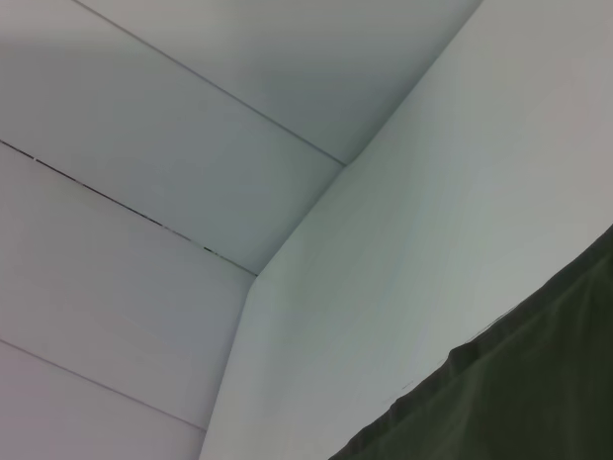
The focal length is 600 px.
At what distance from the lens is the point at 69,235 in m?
1.155

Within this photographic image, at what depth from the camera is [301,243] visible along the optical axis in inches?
43.88

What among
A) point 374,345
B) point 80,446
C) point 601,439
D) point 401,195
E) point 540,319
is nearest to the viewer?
point 601,439

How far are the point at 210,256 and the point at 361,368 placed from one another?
2.391ft

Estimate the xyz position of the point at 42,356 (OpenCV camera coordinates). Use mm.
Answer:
(-437, 209, 999)

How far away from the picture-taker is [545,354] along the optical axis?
1.289ft

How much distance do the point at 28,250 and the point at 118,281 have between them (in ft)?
0.543

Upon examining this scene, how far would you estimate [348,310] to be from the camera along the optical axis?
740mm

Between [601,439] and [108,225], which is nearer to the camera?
[601,439]

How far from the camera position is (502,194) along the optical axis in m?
0.544

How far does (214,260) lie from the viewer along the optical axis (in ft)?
4.264

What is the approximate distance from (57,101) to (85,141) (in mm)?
89

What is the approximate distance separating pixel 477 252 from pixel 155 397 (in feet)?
2.371

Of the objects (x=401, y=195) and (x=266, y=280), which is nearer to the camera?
(x=401, y=195)

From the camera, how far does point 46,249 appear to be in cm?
111.4

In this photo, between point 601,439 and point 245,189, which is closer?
point 601,439

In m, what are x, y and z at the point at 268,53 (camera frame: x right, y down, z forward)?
(-0.061, -0.284, 0.972)

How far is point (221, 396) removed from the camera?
1.077 m

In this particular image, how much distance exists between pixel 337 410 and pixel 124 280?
0.662 metres

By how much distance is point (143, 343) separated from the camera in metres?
1.105

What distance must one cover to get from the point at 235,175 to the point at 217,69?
21.8 cm

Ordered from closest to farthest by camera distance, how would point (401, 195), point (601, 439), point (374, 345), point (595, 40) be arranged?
1. point (601, 439)
2. point (595, 40)
3. point (374, 345)
4. point (401, 195)

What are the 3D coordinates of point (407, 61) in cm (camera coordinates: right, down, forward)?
(15.9, -26.4, 94.6)
